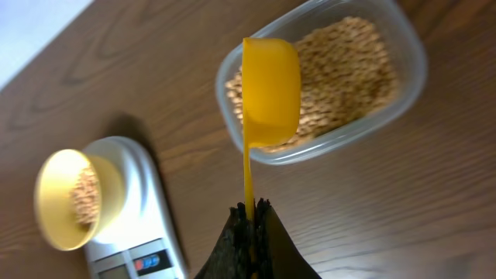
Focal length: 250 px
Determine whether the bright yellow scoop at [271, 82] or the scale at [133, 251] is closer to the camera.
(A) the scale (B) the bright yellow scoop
(B)
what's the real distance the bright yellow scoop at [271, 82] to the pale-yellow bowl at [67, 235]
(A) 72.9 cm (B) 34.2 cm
(B)
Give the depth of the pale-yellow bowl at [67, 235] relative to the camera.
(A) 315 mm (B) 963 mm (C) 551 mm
(A)
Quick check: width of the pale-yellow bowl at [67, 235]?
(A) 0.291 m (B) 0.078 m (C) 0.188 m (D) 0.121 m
(D)
